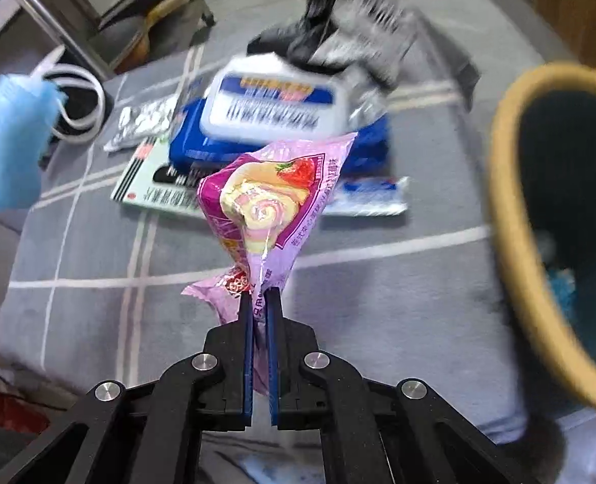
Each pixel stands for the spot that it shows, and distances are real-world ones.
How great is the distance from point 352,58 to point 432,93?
0.230 feet

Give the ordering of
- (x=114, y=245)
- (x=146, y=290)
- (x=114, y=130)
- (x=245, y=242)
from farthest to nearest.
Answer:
1. (x=114, y=130)
2. (x=114, y=245)
3. (x=146, y=290)
4. (x=245, y=242)

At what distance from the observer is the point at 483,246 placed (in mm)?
165

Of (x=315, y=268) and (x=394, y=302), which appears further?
(x=315, y=268)

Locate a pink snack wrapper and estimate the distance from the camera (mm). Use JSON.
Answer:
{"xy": [271, 198], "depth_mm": 108}

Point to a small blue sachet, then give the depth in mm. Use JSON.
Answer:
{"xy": [370, 195], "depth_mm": 186}

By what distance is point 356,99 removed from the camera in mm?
202

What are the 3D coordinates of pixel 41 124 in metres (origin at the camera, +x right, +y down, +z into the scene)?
(-0.127, -0.058, 0.109)

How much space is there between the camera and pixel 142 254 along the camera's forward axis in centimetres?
23.1

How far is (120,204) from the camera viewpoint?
0.260 metres

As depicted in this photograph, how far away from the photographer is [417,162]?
19.8 centimetres

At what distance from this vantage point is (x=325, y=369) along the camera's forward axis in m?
0.079

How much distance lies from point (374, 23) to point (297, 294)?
21.4 centimetres

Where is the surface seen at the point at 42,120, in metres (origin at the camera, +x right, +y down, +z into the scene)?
(-0.126, -0.060, 0.109)

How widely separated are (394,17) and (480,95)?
15.42 inches

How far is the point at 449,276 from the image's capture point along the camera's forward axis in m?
0.166

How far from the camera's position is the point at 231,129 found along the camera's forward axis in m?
0.186

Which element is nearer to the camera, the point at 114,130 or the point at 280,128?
the point at 280,128

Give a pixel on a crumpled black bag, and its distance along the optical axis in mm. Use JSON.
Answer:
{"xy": [343, 20], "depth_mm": 199}

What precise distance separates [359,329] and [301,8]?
0.873 m
